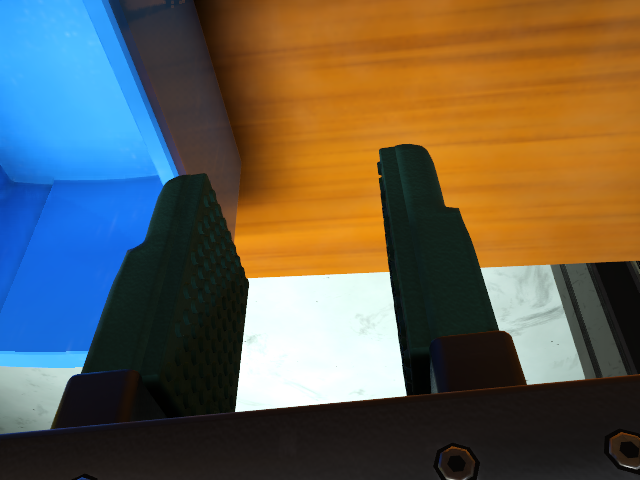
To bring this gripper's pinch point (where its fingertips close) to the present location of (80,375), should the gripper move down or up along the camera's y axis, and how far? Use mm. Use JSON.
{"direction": "down", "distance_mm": 24}

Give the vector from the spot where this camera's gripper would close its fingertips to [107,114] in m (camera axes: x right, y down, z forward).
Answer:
(-0.136, -0.078, 0.229)

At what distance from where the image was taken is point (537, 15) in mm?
300

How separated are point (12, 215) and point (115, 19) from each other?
0.264 metres

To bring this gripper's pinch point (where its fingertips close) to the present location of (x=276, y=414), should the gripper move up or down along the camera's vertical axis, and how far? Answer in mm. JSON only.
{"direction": "down", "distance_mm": 25}

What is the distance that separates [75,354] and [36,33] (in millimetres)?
188

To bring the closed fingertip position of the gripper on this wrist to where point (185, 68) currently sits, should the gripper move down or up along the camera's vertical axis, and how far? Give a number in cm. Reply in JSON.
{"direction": "up", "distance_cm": 8.1}

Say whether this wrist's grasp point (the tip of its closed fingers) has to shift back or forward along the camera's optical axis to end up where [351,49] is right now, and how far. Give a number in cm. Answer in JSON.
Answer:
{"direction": "forward", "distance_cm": 18.9}

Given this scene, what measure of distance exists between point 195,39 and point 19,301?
192 mm

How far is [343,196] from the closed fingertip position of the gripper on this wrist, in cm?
27.0

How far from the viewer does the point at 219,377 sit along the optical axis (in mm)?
111

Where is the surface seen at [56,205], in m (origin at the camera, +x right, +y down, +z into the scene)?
(-0.185, -0.024, 0.388)

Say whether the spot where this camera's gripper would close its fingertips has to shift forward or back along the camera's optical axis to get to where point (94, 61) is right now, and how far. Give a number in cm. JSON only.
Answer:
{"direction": "forward", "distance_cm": 20.3}

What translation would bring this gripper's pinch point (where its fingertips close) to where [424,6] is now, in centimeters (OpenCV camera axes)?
(6.0, -12.3, 16.9)

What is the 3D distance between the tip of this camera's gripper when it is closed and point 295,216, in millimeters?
286

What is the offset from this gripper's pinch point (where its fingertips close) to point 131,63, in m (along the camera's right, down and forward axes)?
(-0.061, -0.056, 0.057)

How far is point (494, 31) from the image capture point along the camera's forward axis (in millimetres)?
307

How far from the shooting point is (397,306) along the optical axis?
0.094 meters

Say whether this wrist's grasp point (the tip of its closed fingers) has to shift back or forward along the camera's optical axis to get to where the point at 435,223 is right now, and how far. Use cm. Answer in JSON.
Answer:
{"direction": "back", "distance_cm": 3.5}

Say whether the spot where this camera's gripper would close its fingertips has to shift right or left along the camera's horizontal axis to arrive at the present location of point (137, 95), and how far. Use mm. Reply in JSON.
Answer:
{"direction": "left", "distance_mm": 62}
